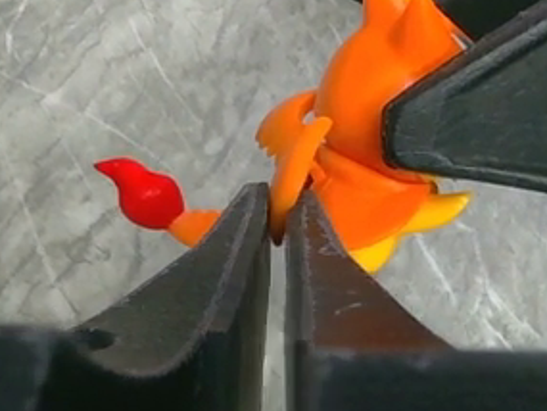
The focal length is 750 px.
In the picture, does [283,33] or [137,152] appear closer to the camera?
[137,152]

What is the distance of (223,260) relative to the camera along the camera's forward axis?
0.338 ft

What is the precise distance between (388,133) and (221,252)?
0.168 feet

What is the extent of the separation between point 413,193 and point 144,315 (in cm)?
8.3

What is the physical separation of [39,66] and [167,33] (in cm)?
5.4

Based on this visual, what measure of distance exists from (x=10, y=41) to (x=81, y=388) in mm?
243

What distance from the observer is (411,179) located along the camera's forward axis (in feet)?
0.507

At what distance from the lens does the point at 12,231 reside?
0.779 ft

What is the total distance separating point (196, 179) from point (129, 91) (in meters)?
0.041

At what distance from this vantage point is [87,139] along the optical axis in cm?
26.0

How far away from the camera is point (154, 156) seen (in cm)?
27.0

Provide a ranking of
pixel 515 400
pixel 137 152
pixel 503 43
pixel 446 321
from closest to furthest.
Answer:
pixel 515 400 < pixel 503 43 < pixel 137 152 < pixel 446 321

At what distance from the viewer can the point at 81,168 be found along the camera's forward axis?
0.838 feet

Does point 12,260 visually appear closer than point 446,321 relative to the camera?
Yes

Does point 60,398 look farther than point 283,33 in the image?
No

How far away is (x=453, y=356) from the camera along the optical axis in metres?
0.034

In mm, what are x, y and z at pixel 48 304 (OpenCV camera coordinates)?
(-68, 29, 235)

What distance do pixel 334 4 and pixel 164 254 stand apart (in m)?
0.153

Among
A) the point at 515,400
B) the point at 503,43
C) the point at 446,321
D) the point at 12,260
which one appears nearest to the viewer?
the point at 515,400

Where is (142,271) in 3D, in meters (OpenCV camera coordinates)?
(-0.042, 0.021, 0.253)

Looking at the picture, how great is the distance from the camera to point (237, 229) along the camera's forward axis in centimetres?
11.6

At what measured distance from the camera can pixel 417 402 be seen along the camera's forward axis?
0.033m

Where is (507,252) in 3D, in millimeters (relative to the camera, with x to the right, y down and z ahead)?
(105, 21, 337)
